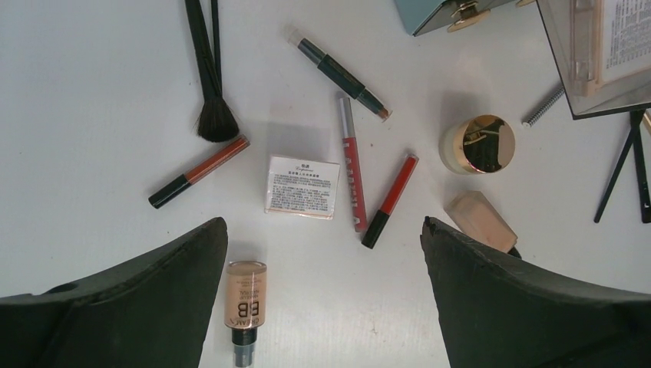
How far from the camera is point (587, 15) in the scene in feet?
0.585

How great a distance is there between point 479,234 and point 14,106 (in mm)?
442

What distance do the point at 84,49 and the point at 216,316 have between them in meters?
0.273

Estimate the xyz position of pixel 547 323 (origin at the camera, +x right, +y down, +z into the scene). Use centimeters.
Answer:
(4.3, 2.7, 6.4)

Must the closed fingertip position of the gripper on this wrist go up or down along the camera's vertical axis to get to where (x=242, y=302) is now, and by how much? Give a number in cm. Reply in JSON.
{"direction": "down", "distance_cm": 8.4}

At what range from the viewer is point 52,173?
0.292 meters

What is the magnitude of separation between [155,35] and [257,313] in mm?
272

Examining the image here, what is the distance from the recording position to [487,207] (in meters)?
0.325

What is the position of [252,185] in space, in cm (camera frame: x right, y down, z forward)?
(-7.2, 0.0, 31.9)

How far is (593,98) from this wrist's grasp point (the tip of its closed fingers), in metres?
0.173

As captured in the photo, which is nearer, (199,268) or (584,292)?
(584,292)

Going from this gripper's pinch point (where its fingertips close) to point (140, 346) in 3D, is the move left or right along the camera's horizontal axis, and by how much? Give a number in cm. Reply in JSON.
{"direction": "left", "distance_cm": 4.4}

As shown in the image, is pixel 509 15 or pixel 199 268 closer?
pixel 199 268

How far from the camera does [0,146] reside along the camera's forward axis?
28.6 cm

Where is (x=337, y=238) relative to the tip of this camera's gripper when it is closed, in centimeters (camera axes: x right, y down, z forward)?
(1.2, 3.6, 18.3)

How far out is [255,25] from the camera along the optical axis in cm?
31.8

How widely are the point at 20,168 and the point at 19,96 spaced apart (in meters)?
0.063

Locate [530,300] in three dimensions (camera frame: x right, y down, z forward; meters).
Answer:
(0.043, 0.024, 0.070)

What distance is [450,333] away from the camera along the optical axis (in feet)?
0.378

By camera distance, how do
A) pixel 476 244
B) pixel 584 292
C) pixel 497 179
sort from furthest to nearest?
pixel 497 179
pixel 476 244
pixel 584 292

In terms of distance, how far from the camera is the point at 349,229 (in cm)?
33.4

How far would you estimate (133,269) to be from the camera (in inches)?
3.46

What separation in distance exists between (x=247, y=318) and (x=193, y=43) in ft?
0.834

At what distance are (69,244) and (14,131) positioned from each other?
0.110 m

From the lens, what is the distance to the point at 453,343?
11.3 centimetres

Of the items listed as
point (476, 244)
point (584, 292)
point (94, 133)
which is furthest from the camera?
point (94, 133)

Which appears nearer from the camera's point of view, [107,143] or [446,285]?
[446,285]
